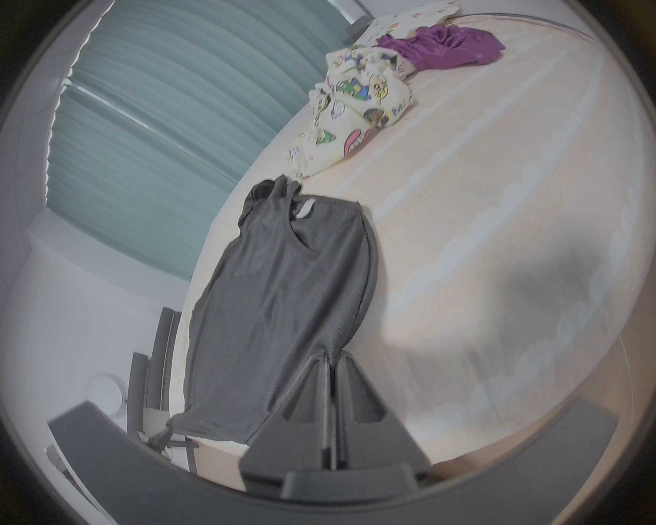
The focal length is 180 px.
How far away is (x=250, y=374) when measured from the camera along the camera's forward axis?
0.551ft

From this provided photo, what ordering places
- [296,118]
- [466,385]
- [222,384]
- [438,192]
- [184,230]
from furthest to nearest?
[184,230] > [296,118] > [222,384] > [438,192] > [466,385]

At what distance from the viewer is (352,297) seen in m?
0.121

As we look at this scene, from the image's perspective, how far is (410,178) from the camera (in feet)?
0.470

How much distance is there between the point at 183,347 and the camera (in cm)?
50.6

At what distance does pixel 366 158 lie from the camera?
0.659 feet

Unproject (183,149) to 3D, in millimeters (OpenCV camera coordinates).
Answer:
(-1230, -973, 1090)

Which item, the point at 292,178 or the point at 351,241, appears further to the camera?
the point at 292,178

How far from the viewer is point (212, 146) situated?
116.5 cm

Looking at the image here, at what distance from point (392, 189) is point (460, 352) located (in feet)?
0.465

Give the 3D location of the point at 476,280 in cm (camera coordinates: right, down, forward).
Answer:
(8.5, 1.0, 8.3)

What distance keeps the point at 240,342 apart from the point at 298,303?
122 mm

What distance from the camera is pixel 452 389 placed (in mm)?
69

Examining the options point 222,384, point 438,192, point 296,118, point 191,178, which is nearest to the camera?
point 438,192

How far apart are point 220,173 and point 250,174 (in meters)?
0.788

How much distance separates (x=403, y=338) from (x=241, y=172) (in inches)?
70.15

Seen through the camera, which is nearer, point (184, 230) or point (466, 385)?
point (466, 385)

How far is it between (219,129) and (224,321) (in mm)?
1605

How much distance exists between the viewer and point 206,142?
3.692 feet

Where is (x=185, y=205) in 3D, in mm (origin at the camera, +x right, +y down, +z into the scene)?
(-1465, -593, 1474)

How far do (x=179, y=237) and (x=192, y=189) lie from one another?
26.51 inches

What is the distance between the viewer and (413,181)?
0.140 metres
